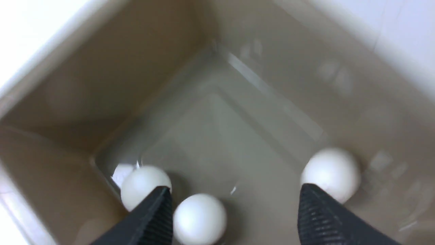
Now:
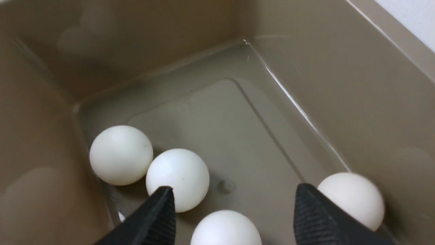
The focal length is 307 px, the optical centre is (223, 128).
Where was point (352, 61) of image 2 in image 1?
[308, 69]
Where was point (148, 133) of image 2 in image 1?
[160, 162]
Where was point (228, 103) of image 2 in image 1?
[216, 114]
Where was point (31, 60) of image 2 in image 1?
[47, 142]
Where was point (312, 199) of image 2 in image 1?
on the gripper
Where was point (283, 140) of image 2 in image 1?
[271, 134]
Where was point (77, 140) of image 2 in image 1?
[105, 187]
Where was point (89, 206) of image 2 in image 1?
hidden
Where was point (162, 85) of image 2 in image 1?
[156, 115]
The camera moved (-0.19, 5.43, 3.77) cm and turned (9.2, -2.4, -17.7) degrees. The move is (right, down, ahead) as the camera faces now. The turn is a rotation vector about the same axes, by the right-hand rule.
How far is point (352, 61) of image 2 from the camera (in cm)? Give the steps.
In image 1: (308, 69)
Lens distortion: small
With the camera's turn undone = (308, 69) rotated by (-9.2, 2.4, 17.7) degrees = (327, 148)
Shift in y = 148 - 61 = 87 px
Pixels from centre = 148 - 128 = 20 px
Depth = (focal length × move down - pixels from centre × move ahead) / shift = (307 × 5.43 - 20 × 3.77) / 87 = (1667.01 - 75.4) / 87 = 1591.61 / 87 = 18.3 cm
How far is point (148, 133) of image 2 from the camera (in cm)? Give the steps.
In image 1: (160, 162)
Lens distortion: small
With the camera's turn undone = (160, 162) rotated by (-9.2, 2.4, 17.7) degrees = (157, 192)
Shift in y = 192 - 133 = 59 px
Pixels from centre = 192 - 128 = 64 px
Depth = (focal length × move down - pixels from centre × move ahead) / shift = (307 × 5.43 - 64 × 3.77) / 59 = (1667.01 - 241.28) / 59 = 1425.73 / 59 = 24.2 cm
